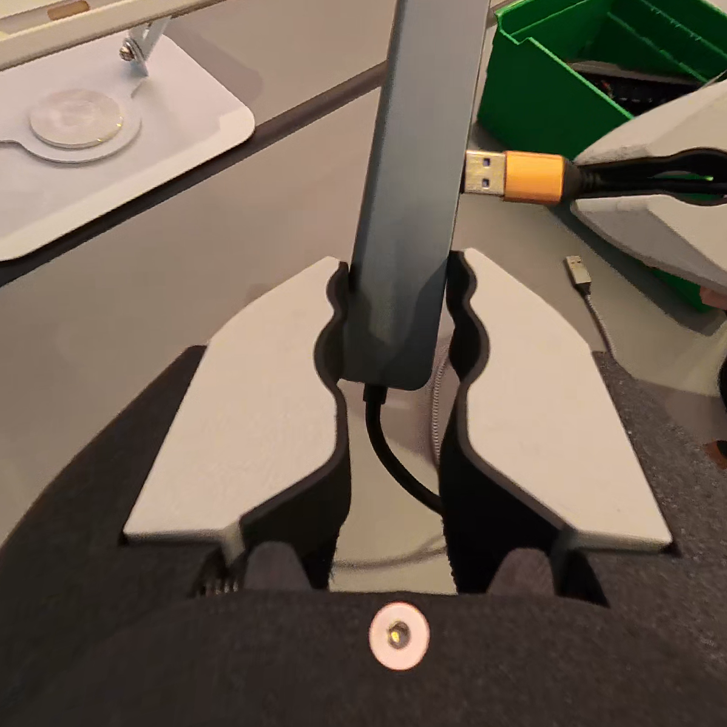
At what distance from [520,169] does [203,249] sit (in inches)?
10.74

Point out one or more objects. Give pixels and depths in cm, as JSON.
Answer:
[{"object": "dark grey USB hub", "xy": [427, 120], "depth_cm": 12.8}, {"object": "grey table", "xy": [138, 309], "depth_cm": 33.0}, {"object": "white stand", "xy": [62, 139], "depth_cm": 35.7}, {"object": "green compartment box", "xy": [566, 88], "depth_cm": 32.9}, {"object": "loose silver plug", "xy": [578, 272], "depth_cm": 37.1}]

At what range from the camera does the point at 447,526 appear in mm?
294

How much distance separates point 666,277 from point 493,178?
32.4 centimetres

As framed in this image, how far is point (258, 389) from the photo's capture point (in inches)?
3.42

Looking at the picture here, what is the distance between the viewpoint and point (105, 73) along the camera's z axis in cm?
39.2

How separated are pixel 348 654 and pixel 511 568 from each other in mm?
21

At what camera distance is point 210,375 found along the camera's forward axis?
0.090m

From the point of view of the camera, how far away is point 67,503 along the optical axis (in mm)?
72

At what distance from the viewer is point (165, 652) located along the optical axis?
5.4 cm

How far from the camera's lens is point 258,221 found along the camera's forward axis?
1.194ft

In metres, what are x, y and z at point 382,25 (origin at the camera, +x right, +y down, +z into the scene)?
(0.020, -0.357, 0.468)

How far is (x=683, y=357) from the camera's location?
359 millimetres

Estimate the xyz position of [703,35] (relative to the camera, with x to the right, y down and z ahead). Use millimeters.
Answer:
(320, -309, 394)
